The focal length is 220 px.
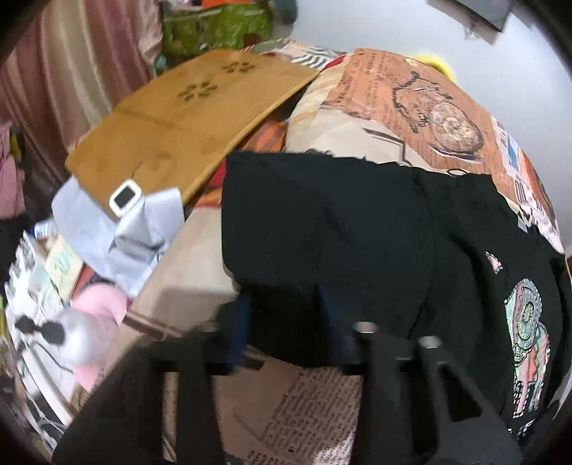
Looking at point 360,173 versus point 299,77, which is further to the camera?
point 299,77

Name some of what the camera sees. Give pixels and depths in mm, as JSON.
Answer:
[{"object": "wooden folding tray", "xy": [186, 132], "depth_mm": 273}]

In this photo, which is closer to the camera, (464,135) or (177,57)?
(464,135)

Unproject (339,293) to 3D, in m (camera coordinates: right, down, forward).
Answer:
(0.028, 0.032, 0.109)

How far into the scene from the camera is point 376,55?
13.91 inches

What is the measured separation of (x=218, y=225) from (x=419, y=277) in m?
0.14

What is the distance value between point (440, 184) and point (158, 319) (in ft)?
0.88

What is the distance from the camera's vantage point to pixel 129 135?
0.873 ft

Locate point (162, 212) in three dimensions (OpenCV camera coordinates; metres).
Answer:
(-0.127, -0.019, 0.201)

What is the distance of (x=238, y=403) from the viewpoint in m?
0.09

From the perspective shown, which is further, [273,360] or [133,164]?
[133,164]

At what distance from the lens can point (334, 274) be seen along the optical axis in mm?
123

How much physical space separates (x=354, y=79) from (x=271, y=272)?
394mm

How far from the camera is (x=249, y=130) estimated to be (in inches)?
11.50

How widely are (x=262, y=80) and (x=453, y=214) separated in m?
0.40

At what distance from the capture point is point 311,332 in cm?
10.7

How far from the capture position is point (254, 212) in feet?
0.47

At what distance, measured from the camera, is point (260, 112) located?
30.9 cm
